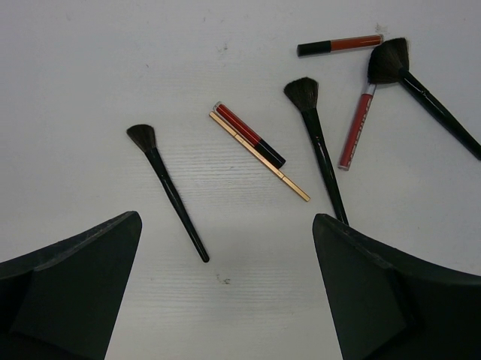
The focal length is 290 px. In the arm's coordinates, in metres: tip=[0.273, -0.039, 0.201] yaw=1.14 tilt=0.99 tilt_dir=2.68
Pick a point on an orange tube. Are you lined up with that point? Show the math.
Orange tube: pixel (342, 45)
Where the gripper would land if it went straight down: (225, 216)
Error right in the picture ≈ 0.135 m
Error up in the picture ≈ 0.201 m
Picture right, in the arm's axes = (cos(yaw), sin(yaw)) = (cos(1.14), sin(1.14)) = (0.418, 0.909)
Picture up, in the arm's axes = (-sin(yaw), cos(yaw)) = (-0.909, 0.418)
Move = error right · picture right + error up · picture up = 0.135 · (0.418, 0.909) + 0.201 · (-0.909, 0.418) = (-0.126, 0.207) m
Goal = tip + move = (0.273, -0.039) + (-0.126, 0.207) = (0.147, 0.168) m
Distance to move = √((-0.126)² + 0.207²) = 0.242 m
Lined up (within 0.02 m)? 0.242 ≥ 0.02, so no
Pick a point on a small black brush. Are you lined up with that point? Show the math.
Small black brush: pixel (171, 196)
Where the gripper would land if it went straight down: (225, 216)
Error right in the picture ≈ -0.060 m
Error up in the picture ≈ 0.021 m
Picture right, in the arm's axes = (cos(yaw), sin(yaw)) = (cos(1.14), sin(1.14)) = (0.418, 0.909)
Picture up, in the arm's axes = (-sin(yaw), cos(yaw)) = (-0.909, 0.418)
Move = error right · picture right + error up · picture up = -0.060 · (0.418, 0.909) + 0.021 · (-0.909, 0.418) = (-0.044, -0.046) m
Goal = tip + move = (0.273, -0.039) + (-0.044, -0.046) = (0.229, -0.085) m
Distance to move = √((-0.044)² + (-0.046)²) = 0.064 m
Lined up (within 0.02 m)? 0.064 ≥ 0.02, so no
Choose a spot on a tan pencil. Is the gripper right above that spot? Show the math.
Tan pencil: pixel (261, 157)
Where the gripper would land if it went straight down: (225, 216)
Error right in the picture ≈ 0.040 m
Error up in the picture ≈ 0.067 m
Picture right, in the arm's axes = (cos(yaw), sin(yaw)) = (cos(1.14), sin(1.14)) = (0.418, 0.909)
Picture up, in the arm's axes = (-sin(yaw), cos(yaw)) = (-0.909, 0.418)
Move = error right · picture right + error up · picture up = 0.040 · (0.418, 0.909) + 0.067 · (-0.909, 0.418) = (-0.044, 0.064) m
Goal = tip + move = (0.273, -0.039) + (-0.044, 0.064) = (0.229, 0.025) m
Distance to move = √((-0.044)² + 0.064²) = 0.078 m
Lined up (within 0.02 m)? 0.078 ≥ 0.02, so no
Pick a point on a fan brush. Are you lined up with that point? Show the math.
Fan brush: pixel (388, 61)
Where the gripper would land if it went straight down: (225, 216)
Error right in the picture ≈ 0.186 m
Error up in the picture ≈ 0.179 m
Picture right, in the arm's axes = (cos(yaw), sin(yaw)) = (cos(1.14), sin(1.14)) = (0.418, 0.909)
Picture up, in the arm's axes = (-sin(yaw), cos(yaw)) = (-0.909, 0.418)
Move = error right · picture right + error up · picture up = 0.186 · (0.418, 0.909) + 0.179 · (-0.909, 0.418) = (-0.085, 0.244) m
Goal = tip + move = (0.273, -0.039) + (-0.085, 0.244) = (0.188, 0.205) m
Distance to move = √((-0.085)² + 0.244²) = 0.258 m
Lined up (within 0.02 m)? 0.258 ≥ 0.02, so no
